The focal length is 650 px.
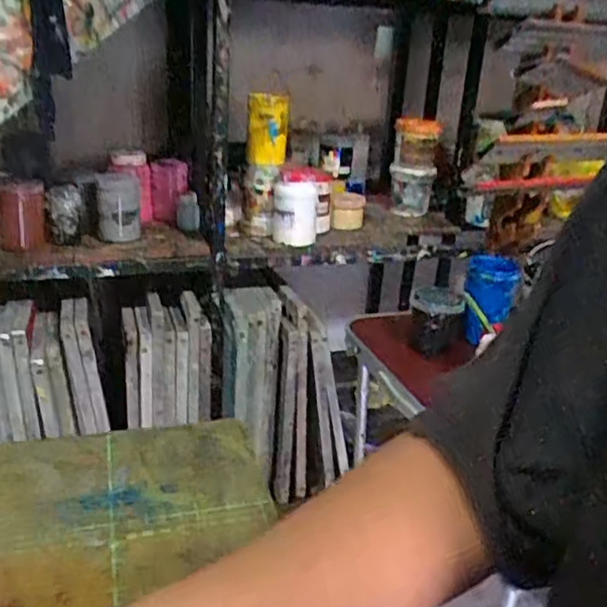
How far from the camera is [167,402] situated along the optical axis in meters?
1.42

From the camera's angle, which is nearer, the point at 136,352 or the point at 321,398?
the point at 136,352

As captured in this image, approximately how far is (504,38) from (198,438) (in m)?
1.18

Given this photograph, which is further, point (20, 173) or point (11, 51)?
point (20, 173)

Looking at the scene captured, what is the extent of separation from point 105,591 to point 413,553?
0.16 meters

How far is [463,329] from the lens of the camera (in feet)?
3.59

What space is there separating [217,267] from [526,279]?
620 mm

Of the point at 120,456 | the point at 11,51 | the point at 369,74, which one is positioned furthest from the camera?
the point at 369,74

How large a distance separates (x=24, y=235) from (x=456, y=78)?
104.1 cm

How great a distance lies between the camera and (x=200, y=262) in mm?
1349

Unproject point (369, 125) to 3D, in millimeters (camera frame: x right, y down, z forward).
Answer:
(180, -486, 1767)

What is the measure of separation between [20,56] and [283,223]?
23.51 inches

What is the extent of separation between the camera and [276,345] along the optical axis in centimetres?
140.2

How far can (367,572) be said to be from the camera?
0.29 metres

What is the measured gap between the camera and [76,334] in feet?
4.15

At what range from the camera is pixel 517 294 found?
1.13 m

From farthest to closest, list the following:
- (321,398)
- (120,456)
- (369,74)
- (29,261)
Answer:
(369,74) > (321,398) > (29,261) > (120,456)

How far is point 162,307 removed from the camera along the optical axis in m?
1.46

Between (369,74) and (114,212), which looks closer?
(114,212)

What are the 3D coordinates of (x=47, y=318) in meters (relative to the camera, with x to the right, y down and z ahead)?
(-0.532, 0.032, 1.347)

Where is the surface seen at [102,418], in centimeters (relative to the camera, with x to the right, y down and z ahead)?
(-42.7, 24.5, 137.6)

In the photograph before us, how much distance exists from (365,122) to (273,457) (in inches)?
36.58

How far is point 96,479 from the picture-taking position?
0.42 metres
